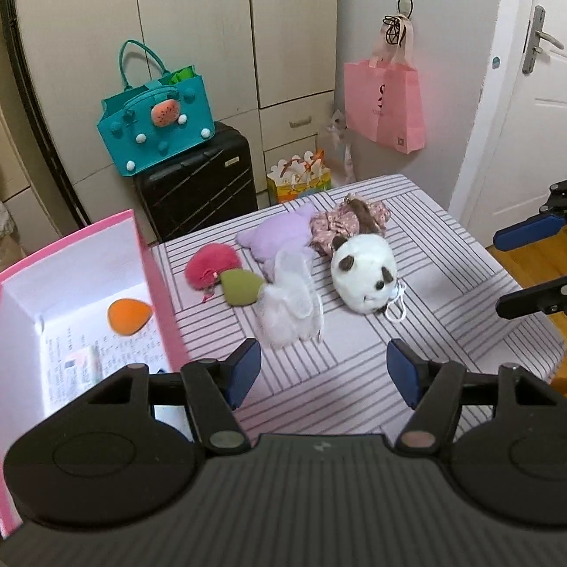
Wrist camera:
To line the orange sponge @ [128, 314] up vertically with the green sponge @ [240, 286] in the picture, must the orange sponge @ [128, 314] slide to the left?
A) yes B) no
B

Panning which way, right or left, would carry the orange sponge @ [128, 314] out of view before it ever reaches the centre?
A) right B) left
A

